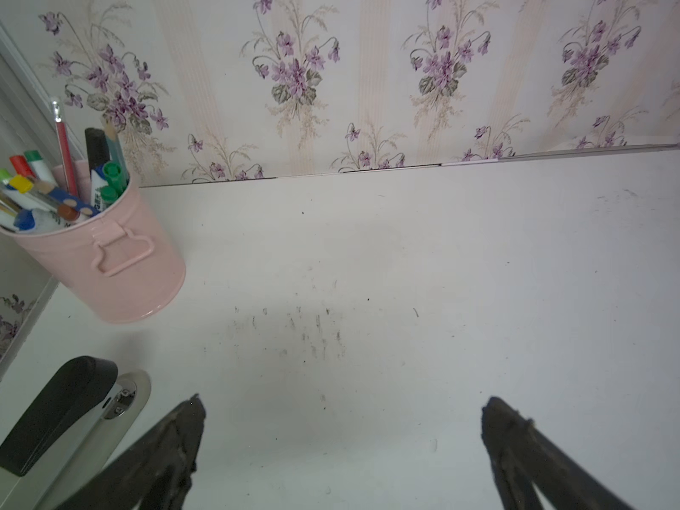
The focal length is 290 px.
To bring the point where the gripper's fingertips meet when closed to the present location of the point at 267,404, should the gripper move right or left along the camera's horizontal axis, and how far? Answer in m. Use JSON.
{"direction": "left", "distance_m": 0.061}

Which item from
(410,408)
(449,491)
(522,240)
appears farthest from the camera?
(522,240)

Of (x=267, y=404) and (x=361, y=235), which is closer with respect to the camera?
(x=267, y=404)

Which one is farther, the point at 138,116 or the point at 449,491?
the point at 138,116

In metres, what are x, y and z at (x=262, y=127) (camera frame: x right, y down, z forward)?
(-0.113, -0.173, 0.414)

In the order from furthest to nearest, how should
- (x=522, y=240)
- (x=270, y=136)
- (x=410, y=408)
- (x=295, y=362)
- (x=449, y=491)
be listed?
(x=270, y=136) > (x=522, y=240) > (x=295, y=362) > (x=410, y=408) > (x=449, y=491)

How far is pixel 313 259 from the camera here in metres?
0.336

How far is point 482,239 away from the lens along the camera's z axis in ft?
1.166

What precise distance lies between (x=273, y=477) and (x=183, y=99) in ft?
1.359

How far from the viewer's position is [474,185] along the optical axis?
42.5 cm

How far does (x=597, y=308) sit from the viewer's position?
0.293 meters

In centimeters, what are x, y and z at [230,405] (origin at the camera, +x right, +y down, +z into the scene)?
(-9.0, 11.6, 23.8)

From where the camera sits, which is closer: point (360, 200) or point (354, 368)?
point (354, 368)

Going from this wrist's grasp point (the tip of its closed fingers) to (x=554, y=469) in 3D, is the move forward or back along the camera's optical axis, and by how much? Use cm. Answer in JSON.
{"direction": "back", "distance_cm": 3.1}

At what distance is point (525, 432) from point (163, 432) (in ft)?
0.320

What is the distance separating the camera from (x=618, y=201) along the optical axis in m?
0.402

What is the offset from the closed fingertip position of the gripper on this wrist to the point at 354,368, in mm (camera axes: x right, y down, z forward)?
(12, 45, 160)

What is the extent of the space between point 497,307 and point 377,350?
13.5 centimetres

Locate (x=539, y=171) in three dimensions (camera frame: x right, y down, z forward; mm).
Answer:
(315, -123, 447)

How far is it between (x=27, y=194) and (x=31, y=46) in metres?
0.258

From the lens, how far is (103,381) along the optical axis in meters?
0.203

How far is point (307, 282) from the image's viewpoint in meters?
0.316

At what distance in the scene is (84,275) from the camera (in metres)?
0.230

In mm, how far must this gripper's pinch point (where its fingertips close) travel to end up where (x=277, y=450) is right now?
159

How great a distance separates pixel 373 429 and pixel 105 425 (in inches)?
8.05

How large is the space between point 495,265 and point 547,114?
31.2 cm

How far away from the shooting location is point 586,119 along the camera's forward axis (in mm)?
483
